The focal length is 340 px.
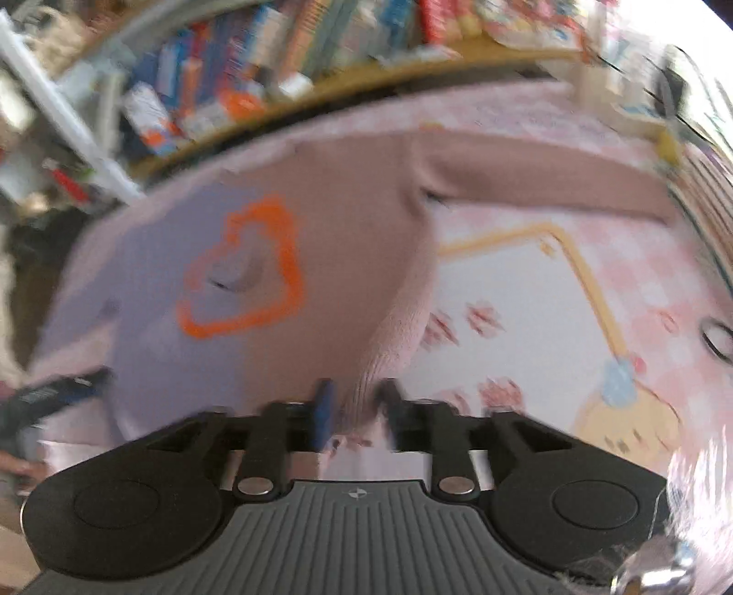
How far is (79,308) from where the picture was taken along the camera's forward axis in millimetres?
442

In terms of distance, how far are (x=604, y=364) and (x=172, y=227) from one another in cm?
52.5

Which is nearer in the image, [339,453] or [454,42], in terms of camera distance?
[339,453]

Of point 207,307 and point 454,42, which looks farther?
point 454,42

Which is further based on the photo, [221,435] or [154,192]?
[154,192]

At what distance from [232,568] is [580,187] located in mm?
371

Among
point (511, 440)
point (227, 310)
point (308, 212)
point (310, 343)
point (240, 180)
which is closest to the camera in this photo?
point (511, 440)

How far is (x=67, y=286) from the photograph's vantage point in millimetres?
505

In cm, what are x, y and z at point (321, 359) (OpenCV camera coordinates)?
(-2.5, 4.1, 25.8)

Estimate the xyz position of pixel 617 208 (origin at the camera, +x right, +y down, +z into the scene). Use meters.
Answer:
(0.252, -0.093, 0.246)

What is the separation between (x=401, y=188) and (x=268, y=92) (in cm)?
35.5

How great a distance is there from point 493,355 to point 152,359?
31.9 cm

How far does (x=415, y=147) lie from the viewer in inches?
14.35

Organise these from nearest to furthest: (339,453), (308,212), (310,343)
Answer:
(339,453) → (310,343) → (308,212)

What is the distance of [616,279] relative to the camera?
22.3cm

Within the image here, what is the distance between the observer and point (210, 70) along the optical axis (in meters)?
0.45

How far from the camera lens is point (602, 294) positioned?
222 millimetres

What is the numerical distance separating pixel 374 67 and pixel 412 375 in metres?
0.49

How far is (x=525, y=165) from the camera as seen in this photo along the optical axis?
12.03 inches

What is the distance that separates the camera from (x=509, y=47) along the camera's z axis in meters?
0.41

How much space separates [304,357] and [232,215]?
0.758 ft

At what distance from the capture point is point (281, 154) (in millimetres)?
446

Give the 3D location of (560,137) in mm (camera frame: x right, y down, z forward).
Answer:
(250, -204, 324)
